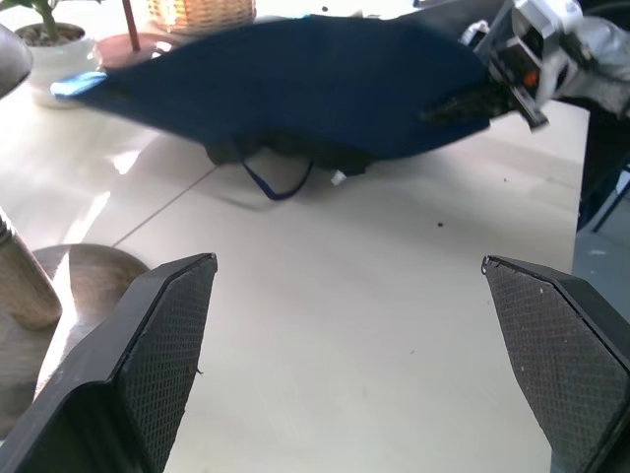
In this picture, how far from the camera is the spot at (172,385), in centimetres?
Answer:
7.4 cm
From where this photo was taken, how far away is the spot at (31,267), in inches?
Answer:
9.7 in
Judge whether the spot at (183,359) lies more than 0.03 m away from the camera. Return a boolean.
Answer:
True
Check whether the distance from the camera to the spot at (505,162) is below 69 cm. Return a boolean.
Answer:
True
